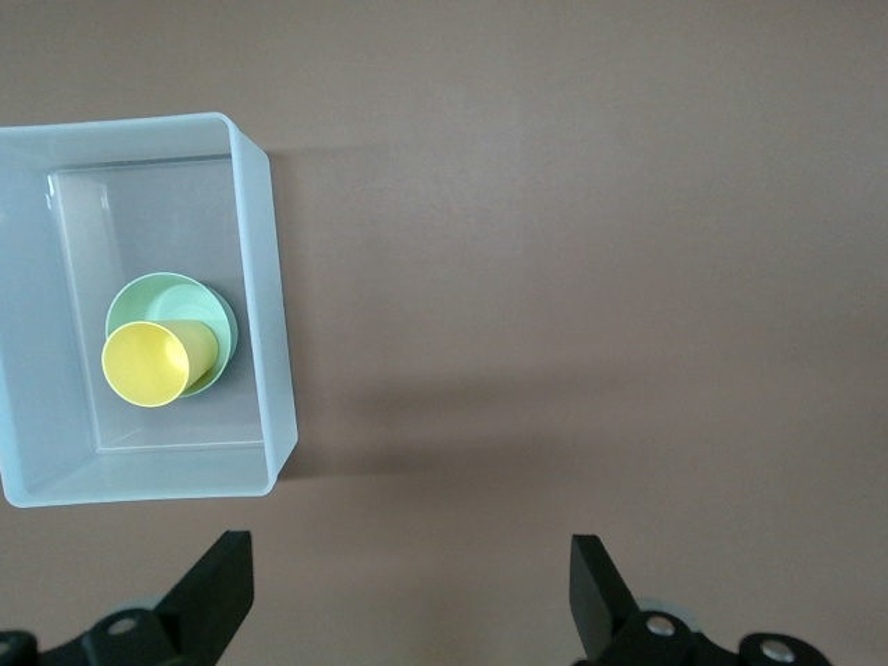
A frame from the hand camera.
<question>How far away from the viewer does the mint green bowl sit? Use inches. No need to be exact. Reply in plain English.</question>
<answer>Close to 22 in.</answer>
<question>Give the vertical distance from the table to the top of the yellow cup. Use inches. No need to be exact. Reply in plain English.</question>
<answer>Its top is 3 in up.</answer>
